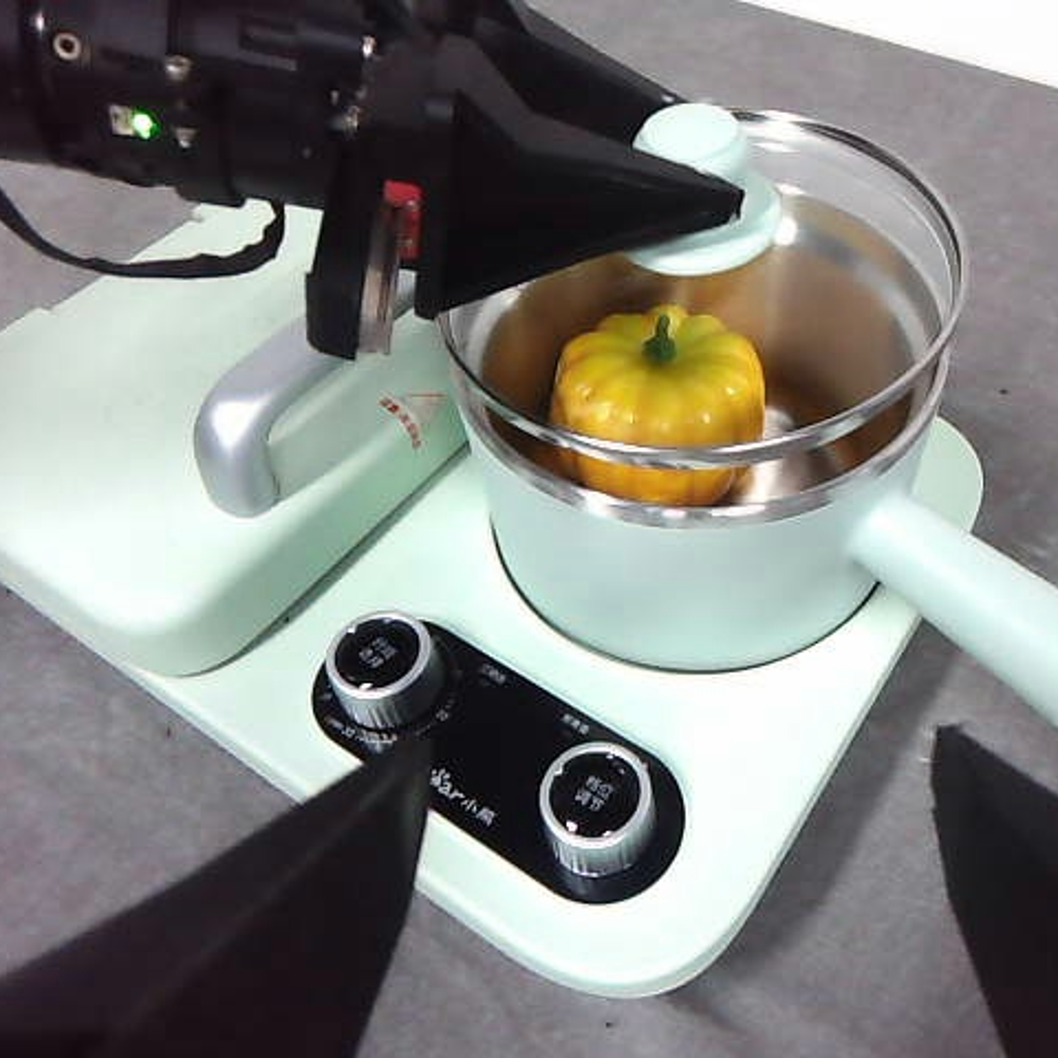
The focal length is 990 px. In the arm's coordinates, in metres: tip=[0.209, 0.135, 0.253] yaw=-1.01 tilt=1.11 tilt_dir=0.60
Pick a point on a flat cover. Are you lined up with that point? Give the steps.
Flat cover: at (84, 486)
Going straight down, the gripper lands: below the picture
Gap right in the picture ≈ -0.212 m
Gap up in the picture ≈ 0.179 m
Picture right, in the arm's axes = (cos(yaw), sin(yaw)) = (cos(-1.01), sin(-1.01)) = (0.532, -0.847)
Picture up, in the arm's axes = (-sin(yaw), cos(yaw)) = (0.847, 0.532)
Move = gap right × picture right + gap up × picture up = -0.212 × (0.532, -0.847) + 0.179 × (0.847, 0.532) = (0.039, 0.275) m
New position = tip + move = (0.209, 0.135) + (0.039, 0.275) = (0.248, 0.410) m
Length of the move = √(0.039² + 0.275²) = 0.278 m
Lined up (within 0.02 m)? 0.278 ≥ 0.02, so no
